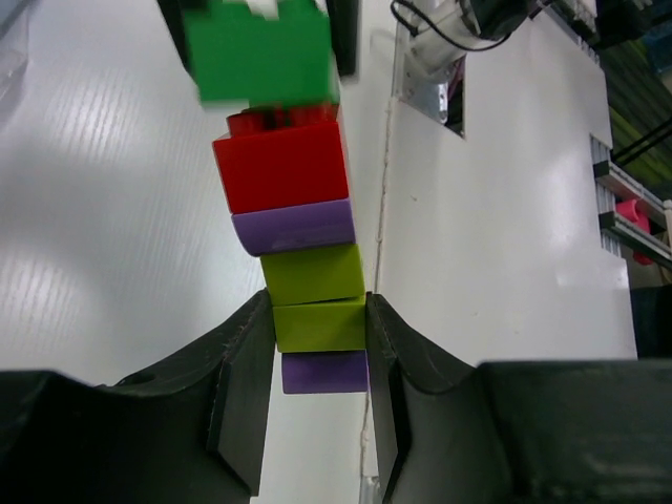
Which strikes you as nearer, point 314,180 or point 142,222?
point 314,180

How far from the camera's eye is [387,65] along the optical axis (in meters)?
0.502

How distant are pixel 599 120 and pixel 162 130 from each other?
87.9 centimetres

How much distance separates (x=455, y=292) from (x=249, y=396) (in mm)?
411

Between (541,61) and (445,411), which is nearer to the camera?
(445,411)

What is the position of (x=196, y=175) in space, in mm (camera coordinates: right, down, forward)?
(-117, -62, 335)

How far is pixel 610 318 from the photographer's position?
27.32 inches

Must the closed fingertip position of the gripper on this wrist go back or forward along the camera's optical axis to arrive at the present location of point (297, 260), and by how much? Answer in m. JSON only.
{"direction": "back", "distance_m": 0.021}

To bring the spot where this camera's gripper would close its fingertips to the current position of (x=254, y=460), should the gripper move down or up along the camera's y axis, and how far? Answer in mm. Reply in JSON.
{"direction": "down", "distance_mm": 36}

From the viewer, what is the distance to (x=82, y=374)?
26.4 cm

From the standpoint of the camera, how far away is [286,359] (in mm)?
145

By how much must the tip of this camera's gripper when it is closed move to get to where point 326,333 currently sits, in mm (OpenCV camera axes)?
(2, 9, -10)

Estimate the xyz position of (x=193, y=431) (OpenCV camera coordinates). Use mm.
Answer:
(-23, 28, 64)

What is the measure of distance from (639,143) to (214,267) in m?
3.435

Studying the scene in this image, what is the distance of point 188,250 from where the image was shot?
31.9cm

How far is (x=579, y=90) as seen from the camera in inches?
32.47

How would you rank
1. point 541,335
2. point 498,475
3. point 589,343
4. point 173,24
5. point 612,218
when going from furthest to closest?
point 612,218 > point 589,343 > point 541,335 > point 173,24 > point 498,475

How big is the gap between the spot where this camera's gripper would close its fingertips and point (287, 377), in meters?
0.029

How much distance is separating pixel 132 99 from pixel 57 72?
5.0 centimetres

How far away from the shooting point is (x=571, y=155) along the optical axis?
0.739m

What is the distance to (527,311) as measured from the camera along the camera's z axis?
0.557 m

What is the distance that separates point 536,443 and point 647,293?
1057 mm

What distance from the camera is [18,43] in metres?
0.282

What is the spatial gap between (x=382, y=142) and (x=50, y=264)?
33.9 centimetres

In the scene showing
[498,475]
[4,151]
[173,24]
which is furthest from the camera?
[4,151]

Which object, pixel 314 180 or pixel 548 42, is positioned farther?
pixel 548 42

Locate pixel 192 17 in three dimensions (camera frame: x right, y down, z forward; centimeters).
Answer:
(-3.3, -5.2, 9.0)
